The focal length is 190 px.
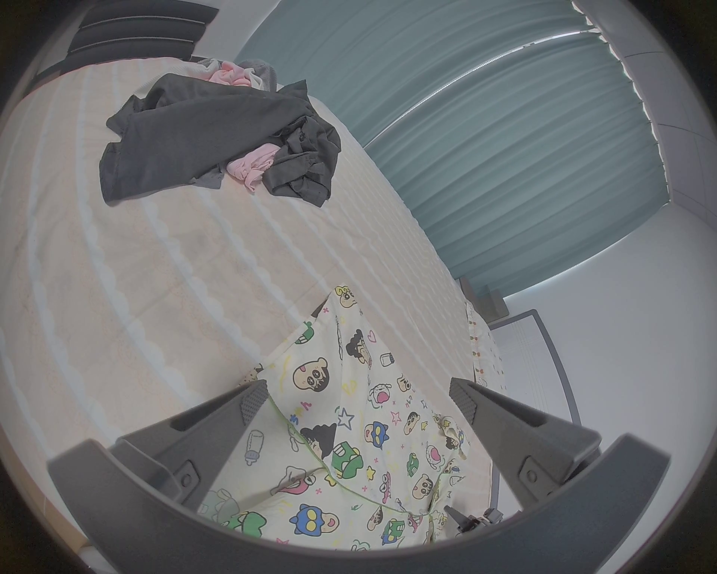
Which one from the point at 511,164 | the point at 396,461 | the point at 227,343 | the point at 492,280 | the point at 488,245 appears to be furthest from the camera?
the point at 492,280

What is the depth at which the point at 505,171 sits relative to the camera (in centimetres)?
97.8

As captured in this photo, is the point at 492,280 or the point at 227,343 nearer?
the point at 227,343

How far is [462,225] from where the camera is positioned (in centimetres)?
129.6

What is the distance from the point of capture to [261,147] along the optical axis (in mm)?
256

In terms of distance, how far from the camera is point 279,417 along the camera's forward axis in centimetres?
17.0

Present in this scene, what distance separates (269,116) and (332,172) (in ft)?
0.673

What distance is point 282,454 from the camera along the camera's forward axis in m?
0.152

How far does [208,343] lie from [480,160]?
1.570m

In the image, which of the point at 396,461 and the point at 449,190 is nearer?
the point at 396,461

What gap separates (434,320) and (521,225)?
122.0 centimetres

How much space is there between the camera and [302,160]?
12.51 inches

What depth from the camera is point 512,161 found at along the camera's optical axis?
0.925 meters

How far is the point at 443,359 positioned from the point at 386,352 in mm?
321

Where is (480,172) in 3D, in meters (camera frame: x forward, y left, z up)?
(1.046, -0.837, 0.775)

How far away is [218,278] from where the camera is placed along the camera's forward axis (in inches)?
7.42

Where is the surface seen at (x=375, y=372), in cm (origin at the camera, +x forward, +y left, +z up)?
(30.6, -3.0, -14.3)

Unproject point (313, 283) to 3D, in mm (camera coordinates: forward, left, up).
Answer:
(296, 67, 6)

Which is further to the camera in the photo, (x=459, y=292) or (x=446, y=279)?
(x=459, y=292)

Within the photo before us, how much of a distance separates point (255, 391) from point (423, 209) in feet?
4.923

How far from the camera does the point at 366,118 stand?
1.087m

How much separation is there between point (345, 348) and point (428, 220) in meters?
1.360

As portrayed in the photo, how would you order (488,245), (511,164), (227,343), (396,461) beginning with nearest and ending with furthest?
(227,343) → (396,461) → (511,164) → (488,245)
